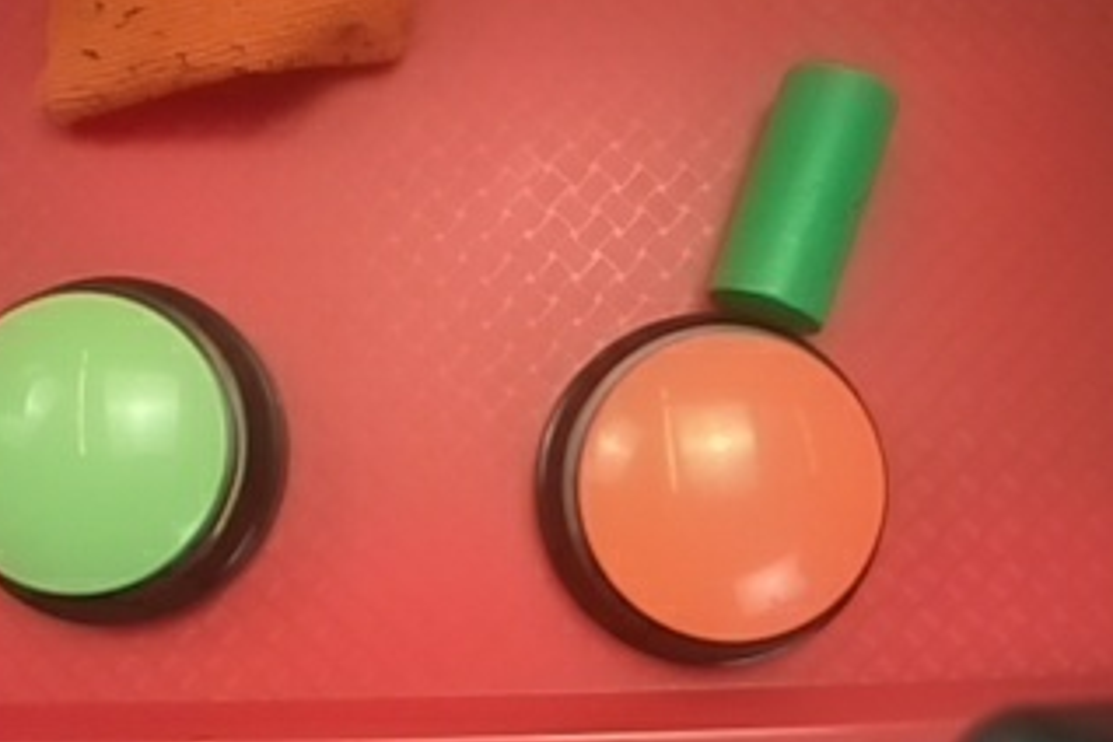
Query: Looking at the small dark green cylinder, how wide is it? (in millimeters)
Result: Around 30mm, I'd say.
Query: What is the distance between the pale green button @ (96, 449) and the orange-domed button @ (722, 481), measured point to point? (in millimeters)
Result: Looks like 146mm.
Query: How far does the small dark green cylinder extend at its longest? (in millimeters)
Result: Roughly 65mm.
Query: Tell me: the pale green button @ (96, 449) or the red tray, which is nearer the camera?
Result: The nearer one is the pale green button.
Query: What distance separates the red tray @ (1090, 12) from the small dark green cylinder @ (803, 194)? (in millimeters)
Result: I get 114mm.
